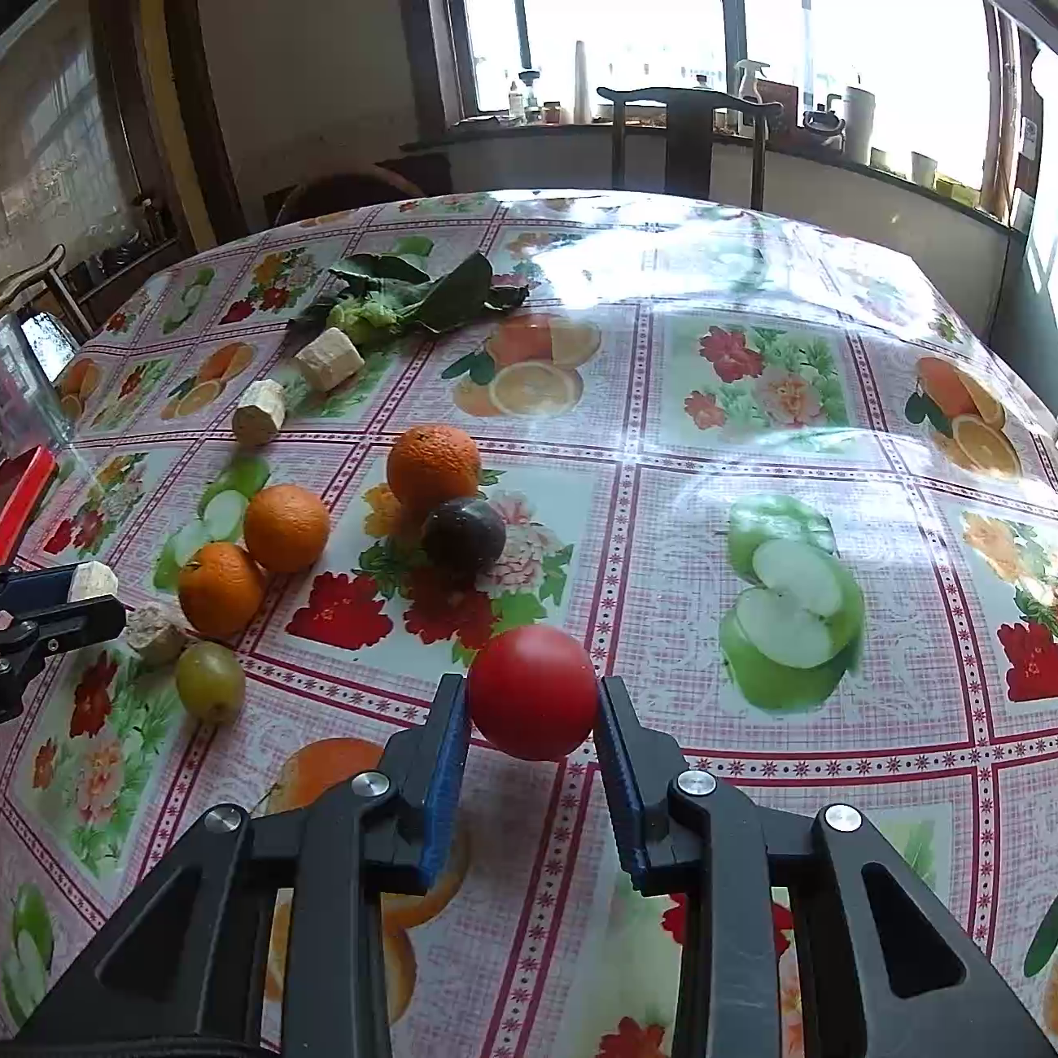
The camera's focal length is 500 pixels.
> Would sliding the smooth red round tomato at pixel x=531, y=677 a little leftward in the image bring it nearer to the beige chunk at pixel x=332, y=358?
yes
> Suppose a laser rangefinder on the camera measures both. Which reflection returns sooner, the beige chunk or the smooth red round tomato at pixel x=531, y=677?
the smooth red round tomato
> If this photo were flipped upside down, would the beige chunk appear below the smooth red round tomato at pixel x=531, y=677?
yes
> To move the beige chunk farther from the middle of the picture, which way would it have to go, right or left?
left
> Suppose the photo is turned upside down. Does the green fruit at pixel x=757, y=519 end up nearer the bottom than the beige chunk?
no
> Suppose the beige chunk and the smooth red round tomato at pixel x=531, y=677 were aligned directly in front of the lens, one behind the other. Which would hide the other, the beige chunk or the smooth red round tomato at pixel x=531, y=677?
the smooth red round tomato
